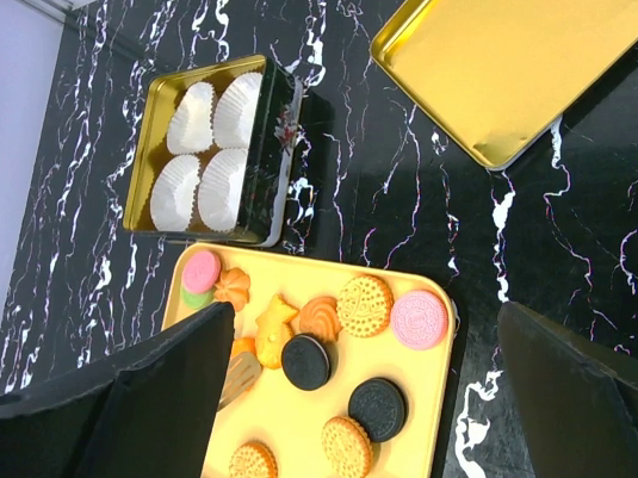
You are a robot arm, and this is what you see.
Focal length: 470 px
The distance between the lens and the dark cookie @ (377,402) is 0.345 meters.
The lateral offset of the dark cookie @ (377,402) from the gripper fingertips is 0.008 meters right.
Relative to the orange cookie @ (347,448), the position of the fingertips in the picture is higher.
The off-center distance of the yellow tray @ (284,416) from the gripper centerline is 0.071 meters left.
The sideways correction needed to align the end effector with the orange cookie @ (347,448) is 0.014 meters left.
